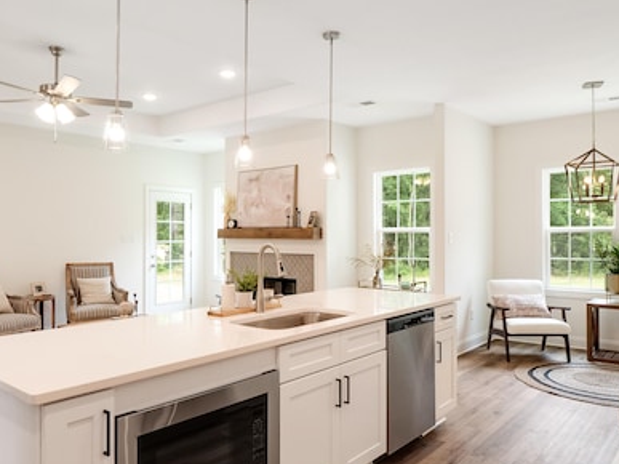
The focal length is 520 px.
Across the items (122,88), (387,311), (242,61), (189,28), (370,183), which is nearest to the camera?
(387,311)

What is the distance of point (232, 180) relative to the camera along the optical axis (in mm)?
7329

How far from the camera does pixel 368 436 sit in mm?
2870

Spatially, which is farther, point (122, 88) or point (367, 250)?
point (367, 250)

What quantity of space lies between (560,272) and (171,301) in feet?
18.2

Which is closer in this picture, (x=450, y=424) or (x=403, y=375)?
(x=403, y=375)

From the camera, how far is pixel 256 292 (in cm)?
310

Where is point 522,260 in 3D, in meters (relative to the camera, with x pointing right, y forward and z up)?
(2.64, 6.50, -0.35)

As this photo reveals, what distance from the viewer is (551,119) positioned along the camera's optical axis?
633cm

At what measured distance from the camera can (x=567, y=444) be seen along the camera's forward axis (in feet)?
11.3

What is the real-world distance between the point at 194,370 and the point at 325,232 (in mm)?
4474

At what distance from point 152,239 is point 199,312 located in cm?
514

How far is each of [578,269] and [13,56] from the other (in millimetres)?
6372

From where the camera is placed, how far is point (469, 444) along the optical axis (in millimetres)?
3436

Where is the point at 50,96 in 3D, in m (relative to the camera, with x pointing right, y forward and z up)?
(-1.85, 3.64, 0.96)

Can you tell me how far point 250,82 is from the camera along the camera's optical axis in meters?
5.47

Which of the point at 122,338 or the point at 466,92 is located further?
the point at 466,92

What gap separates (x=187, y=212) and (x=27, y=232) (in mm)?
2570

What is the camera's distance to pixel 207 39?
3917 mm

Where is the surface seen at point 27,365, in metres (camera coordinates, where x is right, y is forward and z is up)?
(-0.98, 1.76, -0.46)

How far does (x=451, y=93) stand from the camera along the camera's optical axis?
206 inches

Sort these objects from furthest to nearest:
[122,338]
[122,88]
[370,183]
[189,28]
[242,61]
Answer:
[370,183] > [122,88] > [242,61] > [189,28] > [122,338]

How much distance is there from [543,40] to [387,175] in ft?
10.0
